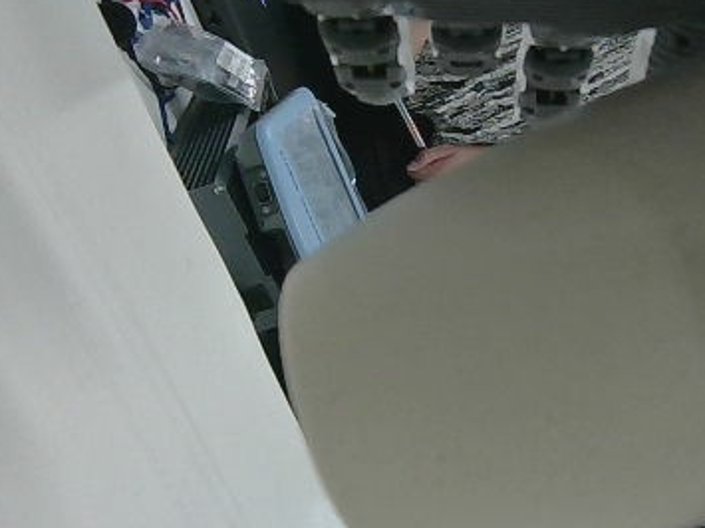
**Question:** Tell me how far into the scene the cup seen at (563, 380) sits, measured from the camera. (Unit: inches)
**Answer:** Its depth is about 4.2 inches.

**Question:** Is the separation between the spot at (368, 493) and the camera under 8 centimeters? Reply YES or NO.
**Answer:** NO.

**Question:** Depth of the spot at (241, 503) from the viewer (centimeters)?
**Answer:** Maybe 44.4 centimeters.

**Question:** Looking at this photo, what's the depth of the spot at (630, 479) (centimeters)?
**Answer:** The spot at (630, 479) sits about 10.8 centimeters away.

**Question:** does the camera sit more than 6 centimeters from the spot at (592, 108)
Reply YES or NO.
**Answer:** YES.

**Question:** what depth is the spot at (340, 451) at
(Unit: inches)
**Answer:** I'd estimate 5.0 inches.

